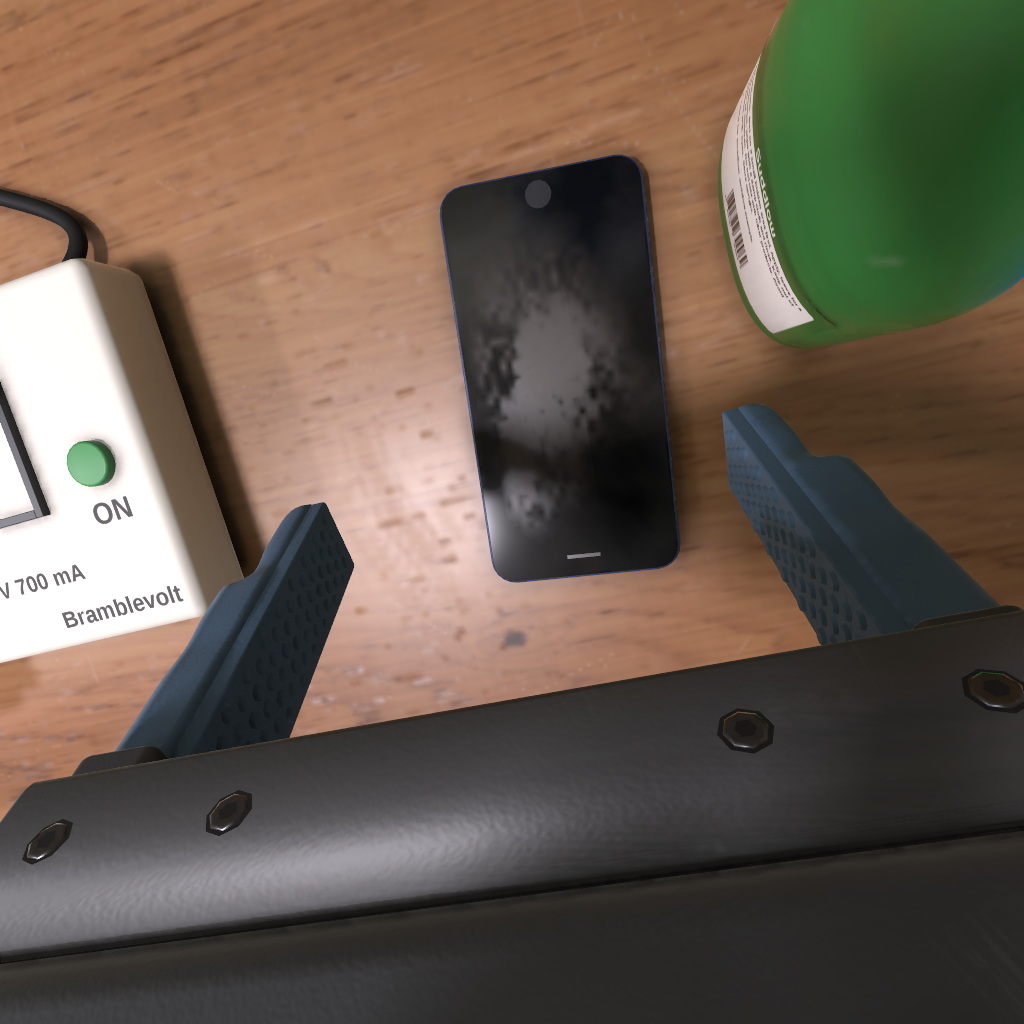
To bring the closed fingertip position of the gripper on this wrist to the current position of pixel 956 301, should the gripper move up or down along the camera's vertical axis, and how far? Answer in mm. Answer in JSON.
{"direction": "up", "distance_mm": 39}

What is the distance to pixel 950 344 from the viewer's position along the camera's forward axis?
0.21 metres

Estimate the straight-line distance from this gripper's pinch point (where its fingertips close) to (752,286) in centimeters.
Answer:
10.3

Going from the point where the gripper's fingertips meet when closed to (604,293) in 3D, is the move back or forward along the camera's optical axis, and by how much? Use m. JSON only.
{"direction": "forward", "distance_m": 0.064}

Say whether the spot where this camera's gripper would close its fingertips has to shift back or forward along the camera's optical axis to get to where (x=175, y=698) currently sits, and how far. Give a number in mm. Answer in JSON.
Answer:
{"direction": "back", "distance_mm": 51}

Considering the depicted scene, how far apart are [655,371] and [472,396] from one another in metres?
0.07

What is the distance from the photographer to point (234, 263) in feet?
0.79

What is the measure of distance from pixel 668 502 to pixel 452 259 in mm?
114

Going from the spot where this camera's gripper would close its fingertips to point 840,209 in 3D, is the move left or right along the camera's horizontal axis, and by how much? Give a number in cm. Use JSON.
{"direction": "right", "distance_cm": 6.2}

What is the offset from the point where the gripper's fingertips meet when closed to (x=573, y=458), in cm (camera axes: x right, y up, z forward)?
(1.9, 1.5, 7.6)

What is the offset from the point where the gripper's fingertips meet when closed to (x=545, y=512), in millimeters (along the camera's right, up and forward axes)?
(9, -5, 81)

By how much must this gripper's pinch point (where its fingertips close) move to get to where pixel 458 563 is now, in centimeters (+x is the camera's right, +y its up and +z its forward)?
(-2.4, -2.5, 9.8)

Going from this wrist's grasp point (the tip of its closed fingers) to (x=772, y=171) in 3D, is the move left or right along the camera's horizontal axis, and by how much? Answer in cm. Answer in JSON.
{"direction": "right", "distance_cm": 5.8}

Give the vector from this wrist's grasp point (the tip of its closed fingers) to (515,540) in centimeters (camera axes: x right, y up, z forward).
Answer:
(-0.2, -1.5, 8.5)

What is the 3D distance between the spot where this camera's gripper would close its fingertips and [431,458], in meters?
0.10

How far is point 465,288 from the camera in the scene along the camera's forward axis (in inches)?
8.78

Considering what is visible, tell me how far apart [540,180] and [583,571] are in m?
0.14

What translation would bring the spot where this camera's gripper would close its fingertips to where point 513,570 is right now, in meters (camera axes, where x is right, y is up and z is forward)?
(-0.003, -0.026, 0.087)

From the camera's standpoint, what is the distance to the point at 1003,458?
21.6 centimetres

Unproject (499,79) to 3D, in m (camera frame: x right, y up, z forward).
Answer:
(-0.004, 0.147, 0.216)
